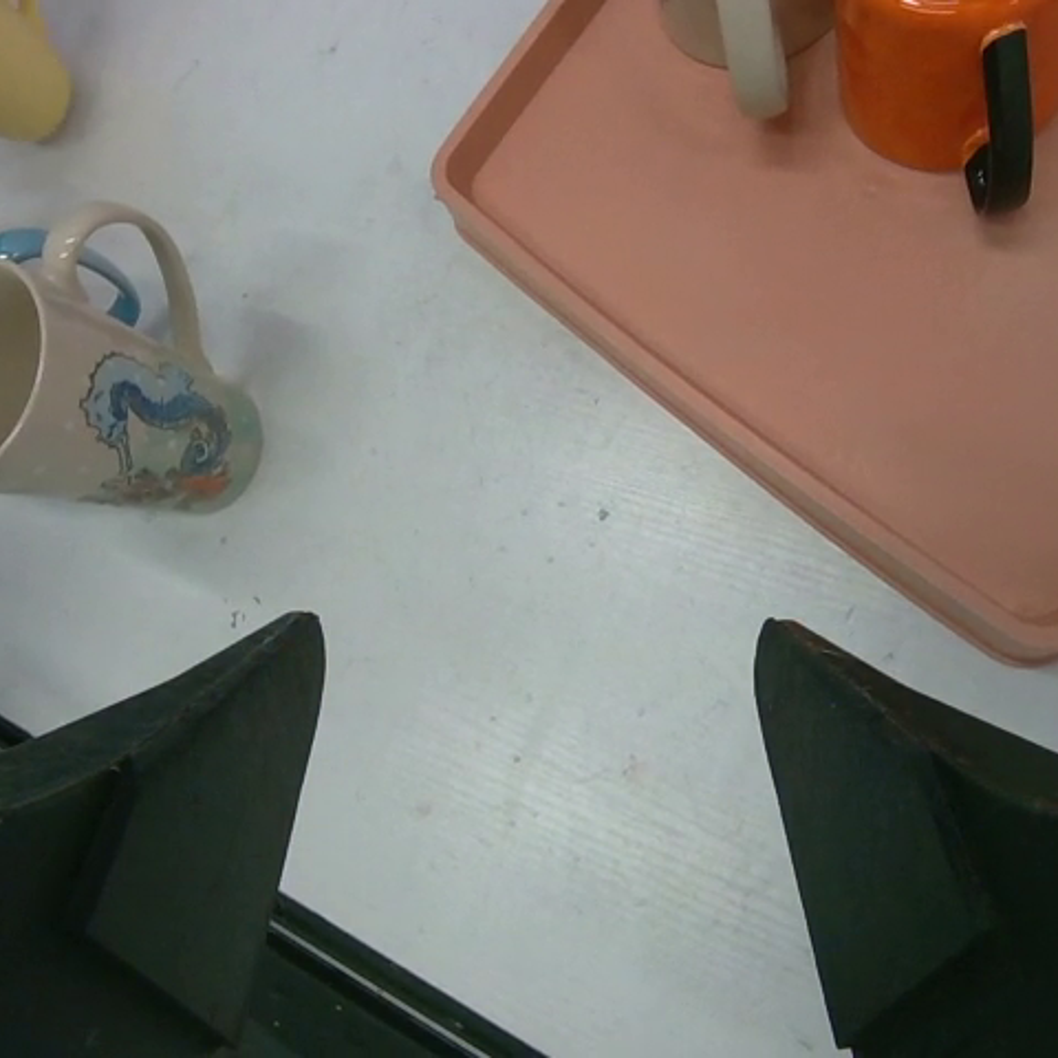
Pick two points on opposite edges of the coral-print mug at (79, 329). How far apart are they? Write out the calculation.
Physical size ≈ 12.0 cm
Opposite edges: (62, 496), (92, 204)
Size in the image = sqrt((92 - 62)^2 + (496 - 204)^2) = 294 px
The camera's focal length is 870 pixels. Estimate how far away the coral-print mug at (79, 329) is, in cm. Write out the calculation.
Depth = focal length * physical size / size in the image = 870 * 12.0 / 294 = 35.5 cm
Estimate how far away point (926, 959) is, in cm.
8.2
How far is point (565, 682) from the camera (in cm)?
37.8
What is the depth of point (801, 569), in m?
0.351
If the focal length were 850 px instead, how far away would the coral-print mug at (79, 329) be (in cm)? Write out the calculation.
Depth = focal length * physical size / size in the image = 850 * 12.0 / 294 = 34.7 cm
